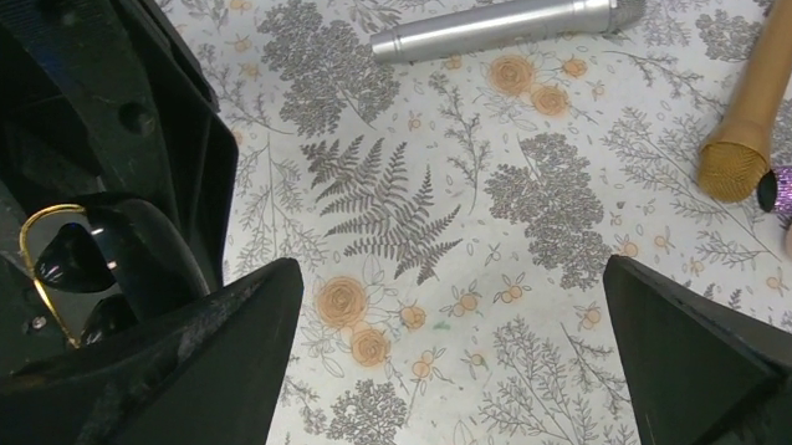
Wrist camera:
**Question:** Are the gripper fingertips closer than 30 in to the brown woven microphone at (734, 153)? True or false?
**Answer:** True

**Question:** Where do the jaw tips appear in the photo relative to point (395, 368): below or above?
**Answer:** Above

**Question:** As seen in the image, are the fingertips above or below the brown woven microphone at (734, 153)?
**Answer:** Below

